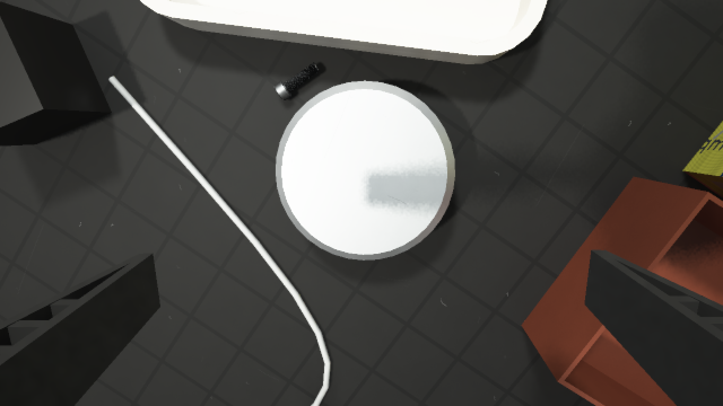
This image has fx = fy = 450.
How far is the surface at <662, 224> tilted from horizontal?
Approximately 90 deg.
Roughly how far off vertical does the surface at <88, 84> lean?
Approximately 0 deg.
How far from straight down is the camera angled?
Approximately 10 deg.
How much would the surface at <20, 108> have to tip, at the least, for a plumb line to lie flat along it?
Approximately 90 deg.
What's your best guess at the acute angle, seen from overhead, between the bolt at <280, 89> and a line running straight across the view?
Approximately 34 deg.
